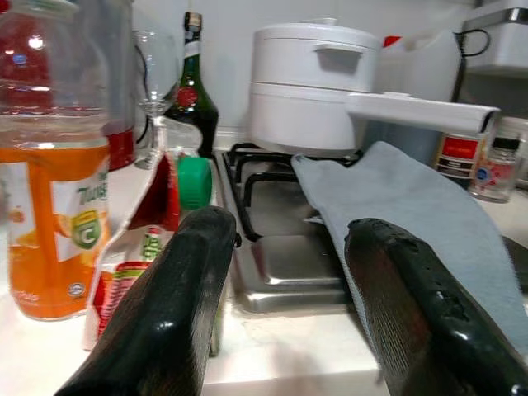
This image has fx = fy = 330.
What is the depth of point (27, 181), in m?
0.160
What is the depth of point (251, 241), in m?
0.281
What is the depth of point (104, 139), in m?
0.187
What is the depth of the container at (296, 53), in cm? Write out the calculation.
True size ≈ 17.4 cm
Edges: (253, 50), (375, 60)
Apparent size = √((375 − 253)² + (60 − 50)²) = 122 px
Distance from the camera = focal length × true size / apparent size = 330 × 17.4 / 122 = 47.1 cm
